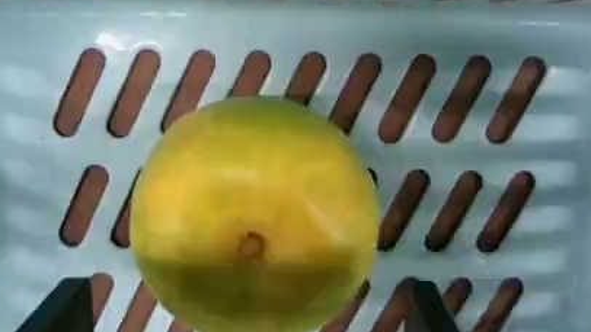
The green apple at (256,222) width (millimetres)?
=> I'd estimate 79 millimetres.
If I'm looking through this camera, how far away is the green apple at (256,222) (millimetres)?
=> It's 167 millimetres away.
